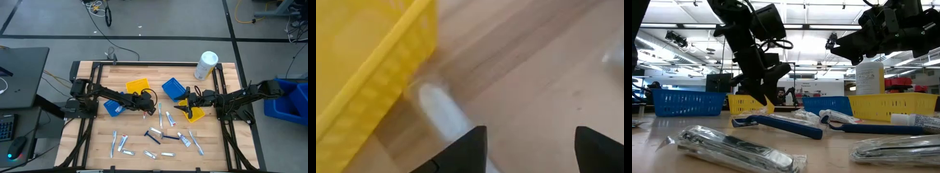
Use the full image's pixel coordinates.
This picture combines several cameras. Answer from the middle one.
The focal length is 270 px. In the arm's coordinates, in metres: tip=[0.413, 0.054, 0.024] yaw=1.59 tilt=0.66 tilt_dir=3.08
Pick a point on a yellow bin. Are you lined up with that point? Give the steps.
Yellow bin: at (317, 59)
Spot straight below the gripper: (525, 148)
Offset right in the image ≈ -0.113 m
Offset up in the image ≈ 0.046 m
Image right, in the arm's axes = (cos(yaw), sin(yaw)) = (cos(1.59), sin(1.59)) = (-0.019, 1.000)
Image up, in the arm's axes = (-sin(yaw), cos(yaw)) = (-1.000, -0.019)
Move = offset right × image right + offset up × image up = -0.113 × (-0.019, 1.000) + 0.046 × (-1.000, -0.019) = (-0.044, -0.114) m
Target = tip + move = (0.413, 0.054) + (-0.044, -0.114) = (0.369, -0.060) m
Distance to move = √((-0.044)² + (-0.114)²) = 0.122 m
Lined up (within 0.02 m)? 0.122 ≥ 0.02, so no
